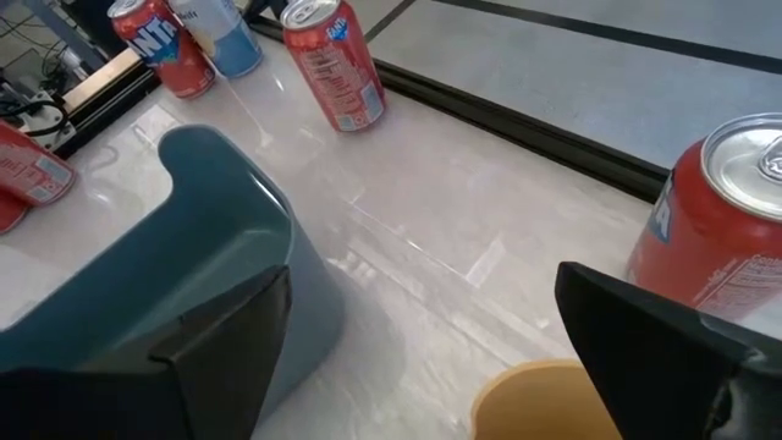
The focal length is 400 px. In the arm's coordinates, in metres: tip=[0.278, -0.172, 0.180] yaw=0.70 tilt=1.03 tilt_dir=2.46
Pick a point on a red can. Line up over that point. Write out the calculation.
Red can: pixel (720, 226)
Where the gripper would land: (492, 417)
Error right in the picture: about 0.112 m
Error up in the picture: about 0.047 m
Picture right, in the arm's axes = (cos(yaw), sin(yaw)) = (cos(0.70), sin(0.70)) = (0.765, 0.644)
Picture up, in the arm's axes = (-sin(yaw), cos(yaw)) = (-0.644, 0.765)
Move = error right * picture right + error up * picture up = 0.112 * (0.765, 0.644) + 0.047 * (-0.644, 0.765) = (0.055, 0.108) m
Target = tip + move = (0.278, -0.172) + (0.055, 0.108) = (0.333, -0.064) m
Length of the move = sqrt(0.055^2 + 0.108^2) = 0.121 m
Lined up already (within 0.02 m)? 0.121 >= 0.02, so no
